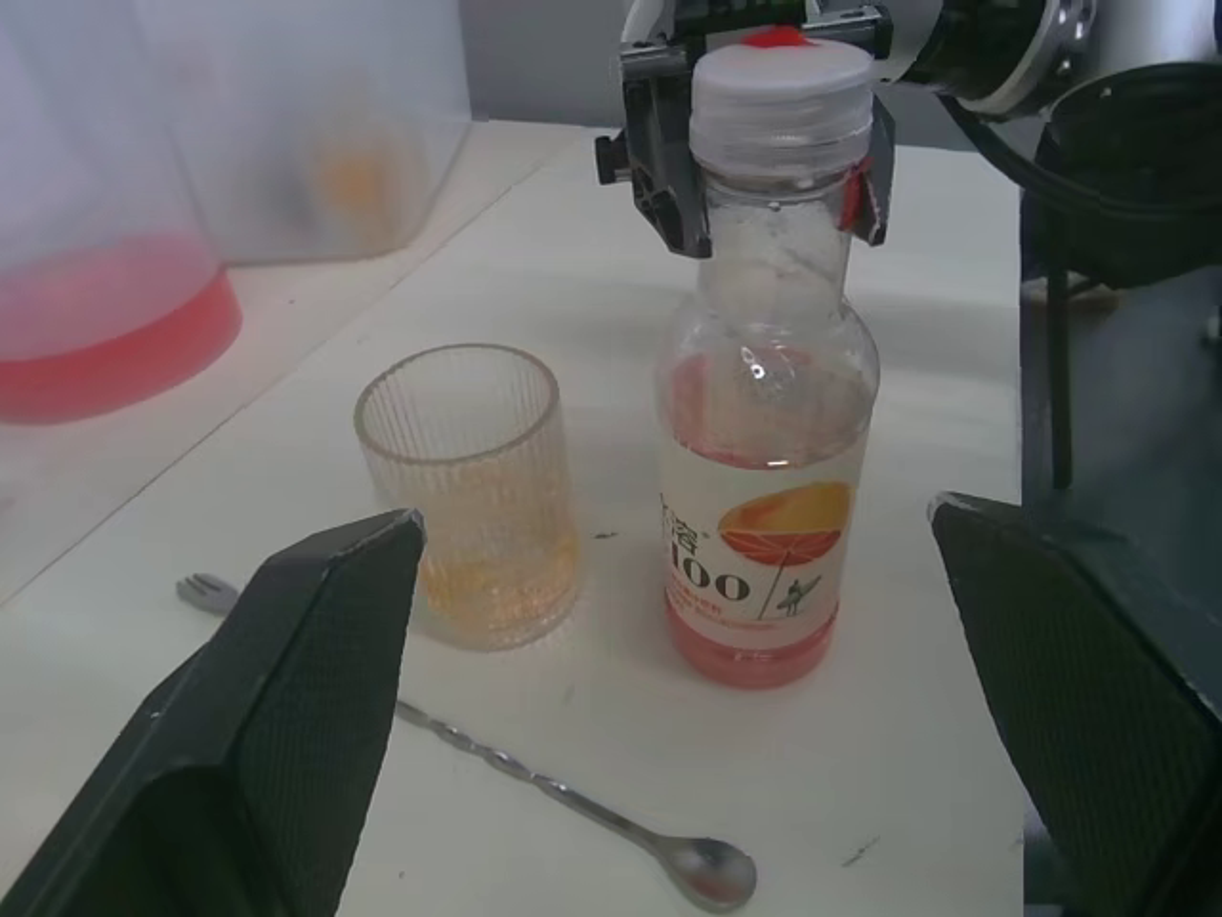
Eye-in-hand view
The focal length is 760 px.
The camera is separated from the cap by 15 cm.
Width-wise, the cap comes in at 4 cm.
